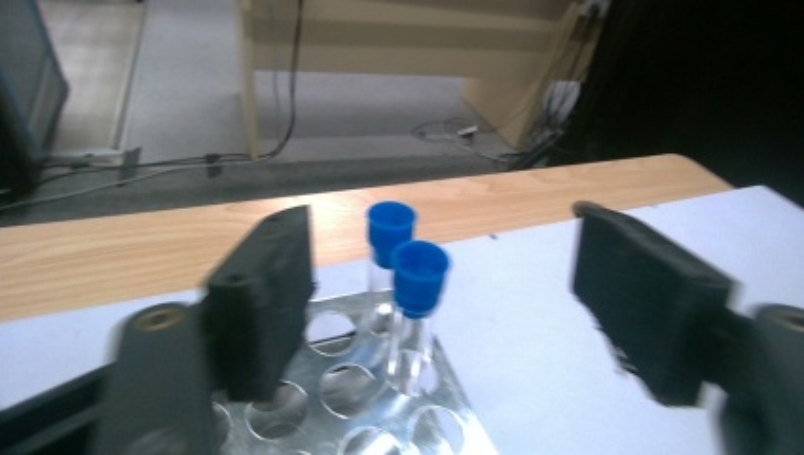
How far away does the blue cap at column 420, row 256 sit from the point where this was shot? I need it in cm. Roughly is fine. The blue cap at column 420, row 256 lies at roughly 12 cm from the camera.
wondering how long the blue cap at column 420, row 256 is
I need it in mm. The span of the blue cap at column 420, row 256 along its longest direction is 23 mm.
